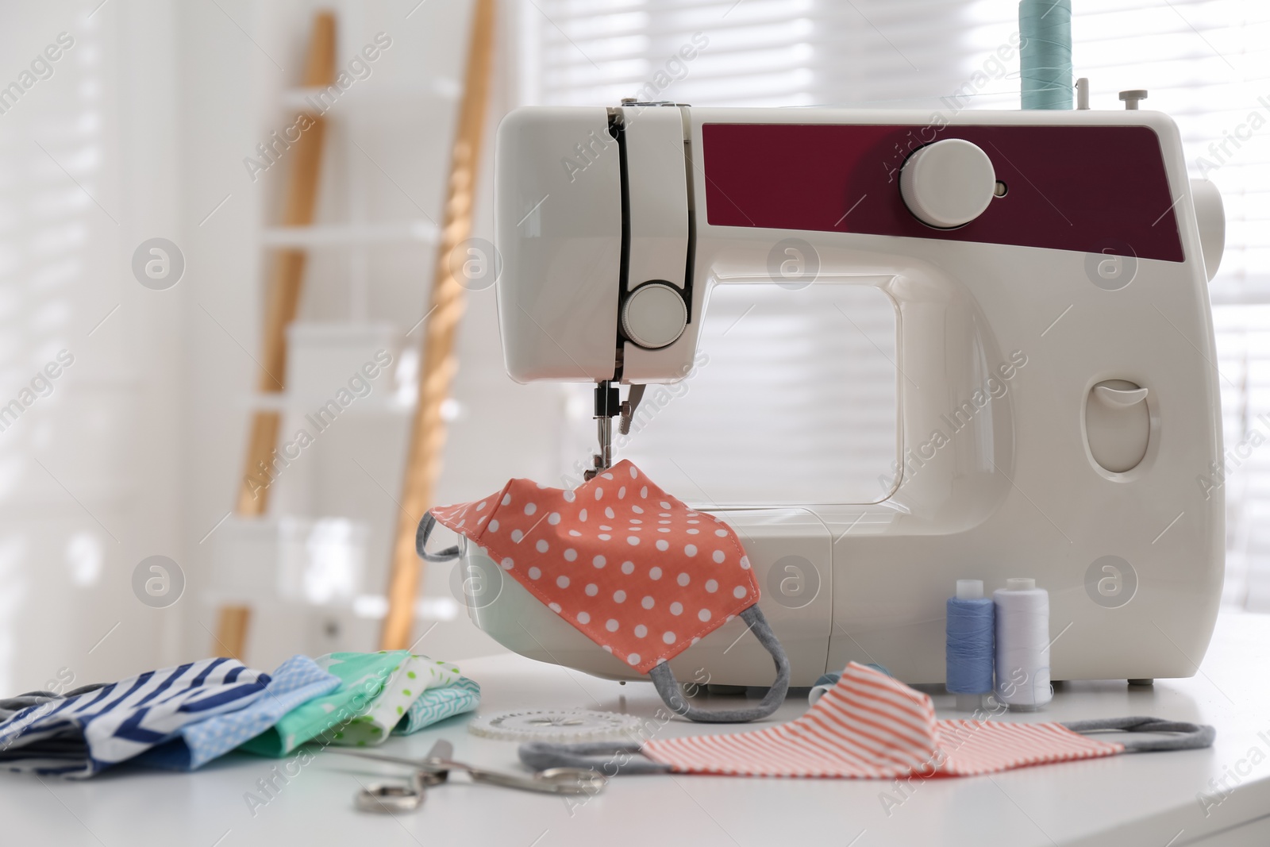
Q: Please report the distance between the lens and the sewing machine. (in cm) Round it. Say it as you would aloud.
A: eighty-six centimetres
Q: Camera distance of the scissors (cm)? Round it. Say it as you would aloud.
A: sixty-seven centimetres
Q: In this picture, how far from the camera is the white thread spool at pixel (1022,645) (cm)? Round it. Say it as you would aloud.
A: seventy-nine centimetres
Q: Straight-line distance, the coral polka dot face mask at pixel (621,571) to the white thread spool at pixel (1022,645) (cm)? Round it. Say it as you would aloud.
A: twenty centimetres
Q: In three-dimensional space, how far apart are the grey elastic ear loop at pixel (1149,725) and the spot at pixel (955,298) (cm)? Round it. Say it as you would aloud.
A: twenty-five centimetres
